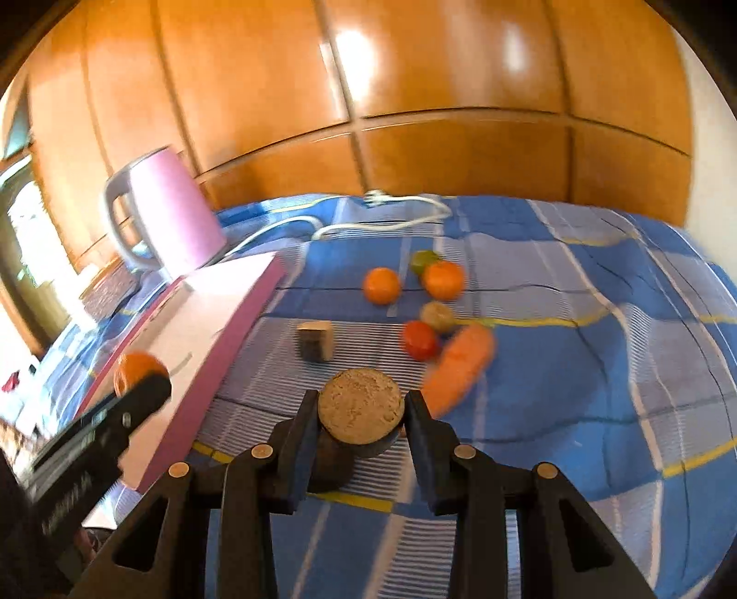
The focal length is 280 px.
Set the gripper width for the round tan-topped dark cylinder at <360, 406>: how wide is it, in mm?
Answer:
About 34mm, judging by the image.
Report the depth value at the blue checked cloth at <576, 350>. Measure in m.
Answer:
Estimated at 0.174m.
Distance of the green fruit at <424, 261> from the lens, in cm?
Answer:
Around 27.3cm.
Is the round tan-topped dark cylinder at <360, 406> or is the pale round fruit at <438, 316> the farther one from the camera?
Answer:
I'd go with the pale round fruit.
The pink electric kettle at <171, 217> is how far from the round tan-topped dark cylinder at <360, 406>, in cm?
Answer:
Roughly 44.9cm in a straight line.
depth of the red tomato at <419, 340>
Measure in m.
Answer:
It's 0.199m away.
